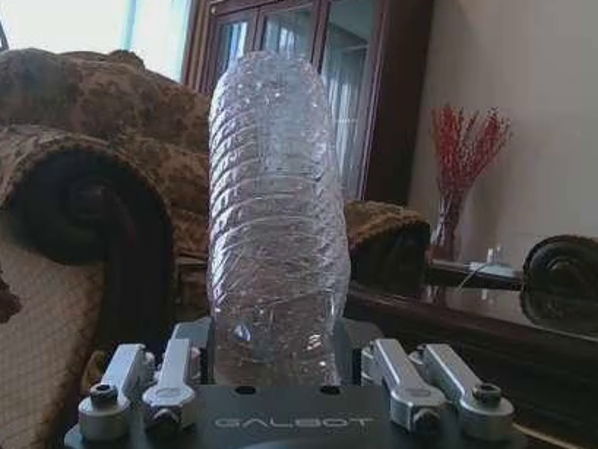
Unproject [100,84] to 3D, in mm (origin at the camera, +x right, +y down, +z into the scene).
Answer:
(-560, -396, 1554)

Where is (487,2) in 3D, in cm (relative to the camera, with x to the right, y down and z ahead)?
(96.7, -114.8, 299.0)

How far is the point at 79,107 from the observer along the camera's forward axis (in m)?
1.490

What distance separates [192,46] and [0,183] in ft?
10.818

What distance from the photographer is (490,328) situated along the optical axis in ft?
1.983

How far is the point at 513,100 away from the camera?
2.840 metres

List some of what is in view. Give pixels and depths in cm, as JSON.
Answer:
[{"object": "matching armchair", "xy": [43, 228], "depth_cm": 87.7}]

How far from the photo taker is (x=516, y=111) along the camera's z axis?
282.8 cm

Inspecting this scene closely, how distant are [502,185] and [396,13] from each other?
39.81 inches

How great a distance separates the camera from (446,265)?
6.920 feet

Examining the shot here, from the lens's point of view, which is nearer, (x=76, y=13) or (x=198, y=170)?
(x=198, y=170)

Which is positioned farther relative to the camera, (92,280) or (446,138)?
(446,138)

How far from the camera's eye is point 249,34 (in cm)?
363.6

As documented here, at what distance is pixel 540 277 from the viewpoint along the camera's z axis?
5.879ft

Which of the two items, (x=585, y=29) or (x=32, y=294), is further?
(x=585, y=29)

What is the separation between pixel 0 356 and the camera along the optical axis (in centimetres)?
111.6

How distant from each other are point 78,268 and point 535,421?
74.2 centimetres

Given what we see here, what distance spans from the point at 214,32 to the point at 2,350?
3198 millimetres
